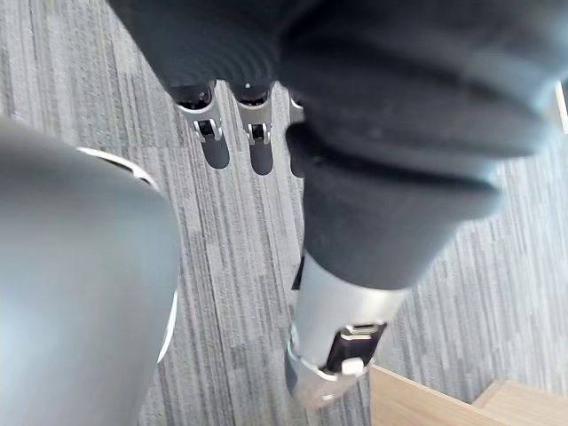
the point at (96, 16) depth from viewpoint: 536 millimeters
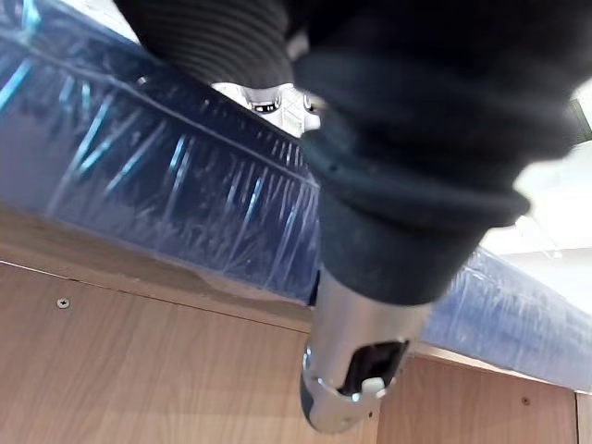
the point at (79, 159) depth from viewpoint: 65 millimeters
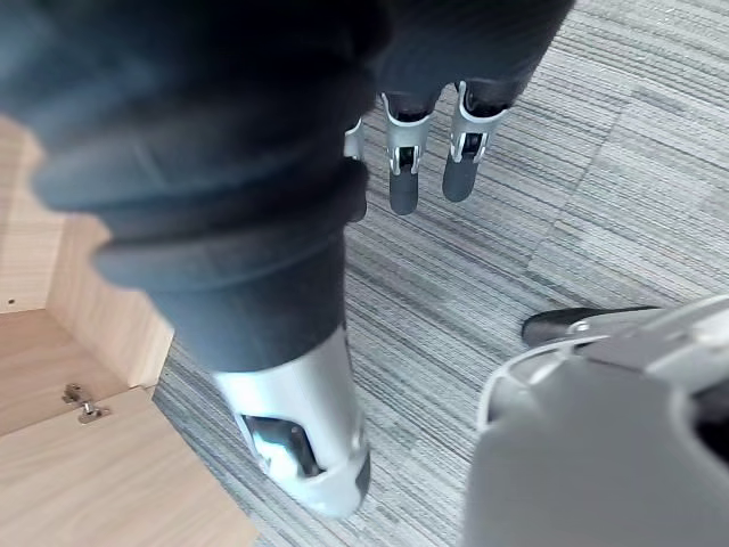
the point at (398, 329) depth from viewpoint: 611 millimeters
